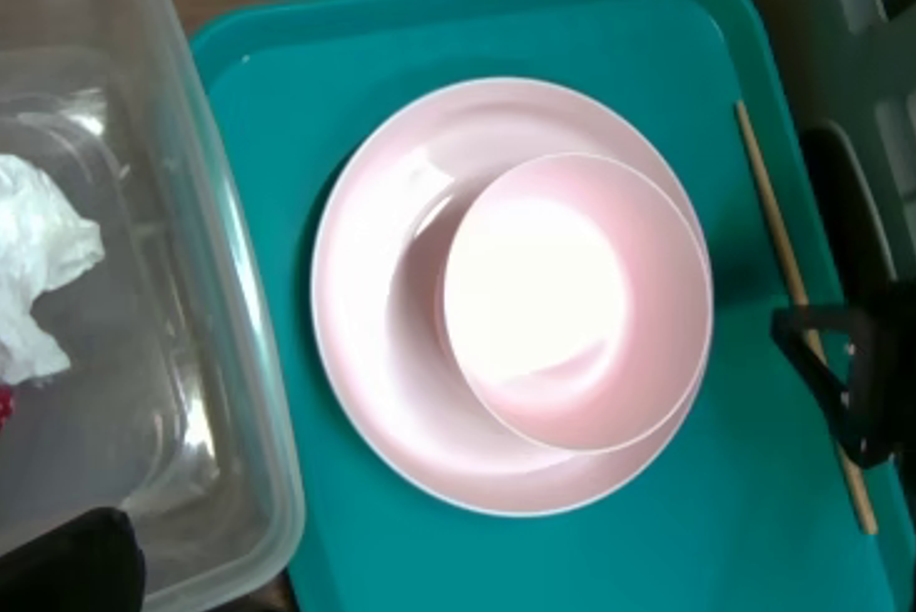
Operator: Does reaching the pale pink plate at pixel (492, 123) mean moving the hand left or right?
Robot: left
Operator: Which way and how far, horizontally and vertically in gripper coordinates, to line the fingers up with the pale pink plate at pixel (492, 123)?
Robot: left 1.7 cm / down 2.9 cm
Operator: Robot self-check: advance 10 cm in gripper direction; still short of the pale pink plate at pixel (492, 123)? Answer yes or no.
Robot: yes
